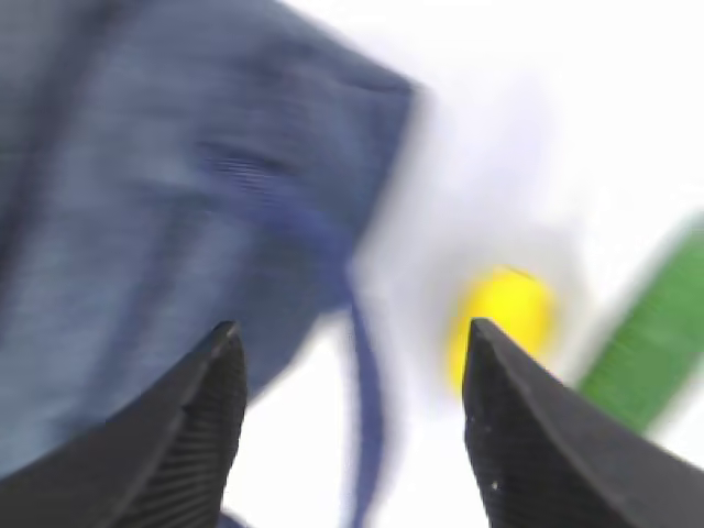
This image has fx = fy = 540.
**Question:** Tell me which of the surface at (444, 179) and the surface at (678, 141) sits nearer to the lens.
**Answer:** The surface at (678, 141), it seems.

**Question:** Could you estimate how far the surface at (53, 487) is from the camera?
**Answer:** 6.2 cm, roughly.

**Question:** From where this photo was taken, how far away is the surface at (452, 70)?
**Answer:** That's 36.2 cm.

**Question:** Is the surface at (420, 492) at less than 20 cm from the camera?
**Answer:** Nope

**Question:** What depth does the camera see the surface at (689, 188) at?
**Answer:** Its depth is about 25.9 cm.

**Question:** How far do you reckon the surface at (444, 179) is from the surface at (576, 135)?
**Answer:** I'd say 8.3 cm.

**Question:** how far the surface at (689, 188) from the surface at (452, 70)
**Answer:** Estimated: 16.6 cm.

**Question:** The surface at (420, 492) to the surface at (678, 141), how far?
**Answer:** Straight line: 23.7 cm.

